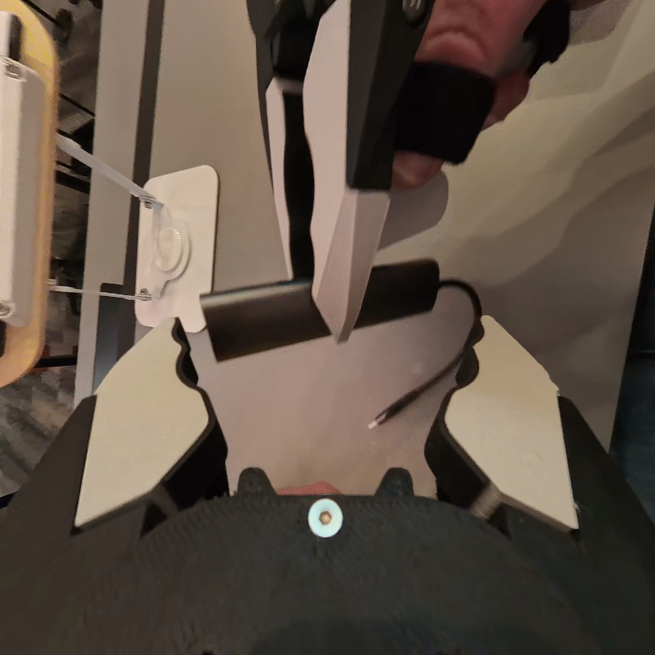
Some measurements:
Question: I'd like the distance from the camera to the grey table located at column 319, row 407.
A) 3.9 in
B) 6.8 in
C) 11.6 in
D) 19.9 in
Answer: C) 11.6 in

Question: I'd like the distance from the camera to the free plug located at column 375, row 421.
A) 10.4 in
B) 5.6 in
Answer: A) 10.4 in

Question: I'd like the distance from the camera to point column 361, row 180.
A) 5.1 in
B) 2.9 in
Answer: B) 2.9 in

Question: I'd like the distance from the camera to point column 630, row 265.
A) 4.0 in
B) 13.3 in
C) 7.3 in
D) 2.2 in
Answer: C) 7.3 in

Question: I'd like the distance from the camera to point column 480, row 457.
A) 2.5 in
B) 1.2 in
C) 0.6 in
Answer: A) 2.5 in

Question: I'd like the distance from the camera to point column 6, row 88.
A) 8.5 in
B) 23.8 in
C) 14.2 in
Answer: A) 8.5 in

